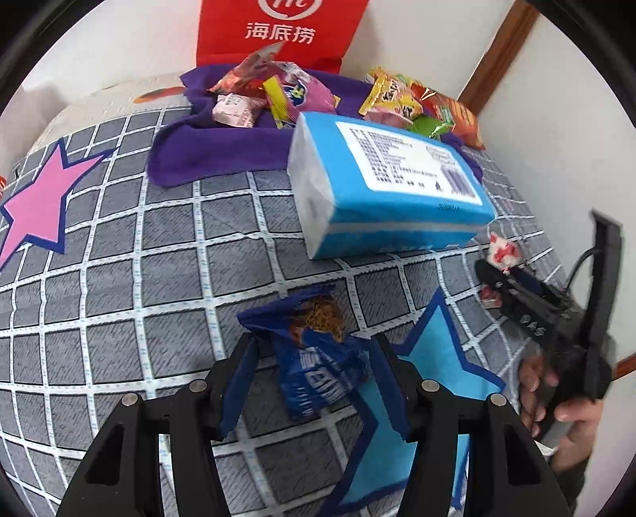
How far apart are the spot at 218,94 and the spot at 464,187 in real space, point to point (cm)? Roughly is fine.
=> 25 cm
How far does the camera sit from the spot at 464,187 (cm)? Roughly is fine.
=> 15 cm
I need to know if the spot at 252,163 is closer than 40 cm to the camera. (yes/no)
=> yes
How far is the spot at 375,281 from me, looking through this camera (cm)? Roughly is fine.
=> 16 cm
Which is further off, the spot at 396,230 or the spot at 218,94?
=> the spot at 218,94
